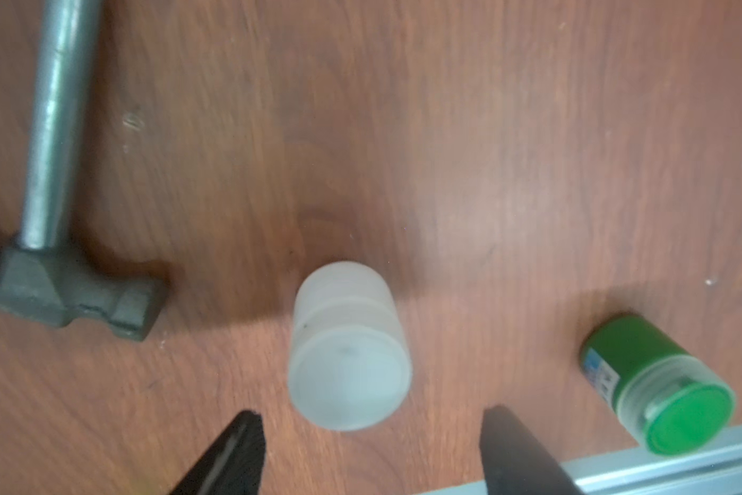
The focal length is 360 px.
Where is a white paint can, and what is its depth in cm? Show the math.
Position in the image: (348, 358)
Edges: (290, 346), (408, 346)
Size in pixels = 408 - 290 = 118 px
Actual size: about 3.0 cm
Depth = focal length * actual size / size in pixels = 360 * 3.0 / 118 = 9.2 cm
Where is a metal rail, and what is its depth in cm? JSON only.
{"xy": [724, 472], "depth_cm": 19.2}
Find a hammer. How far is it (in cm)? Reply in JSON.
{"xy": [56, 110], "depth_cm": 7.9}
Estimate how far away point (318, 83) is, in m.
0.09
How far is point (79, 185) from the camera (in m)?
0.10
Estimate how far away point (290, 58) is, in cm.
9.1
